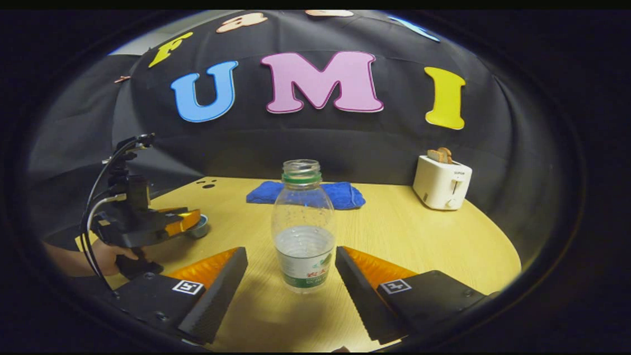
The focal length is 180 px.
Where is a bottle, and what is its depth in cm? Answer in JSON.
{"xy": [304, 216], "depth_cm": 14.5}
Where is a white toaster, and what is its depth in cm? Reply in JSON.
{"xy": [440, 186], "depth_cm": 35.6}
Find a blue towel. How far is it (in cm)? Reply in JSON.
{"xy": [346, 197], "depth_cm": 50.9}
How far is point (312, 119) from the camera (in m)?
0.541
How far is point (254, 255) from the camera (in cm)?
29.6
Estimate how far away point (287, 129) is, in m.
0.579
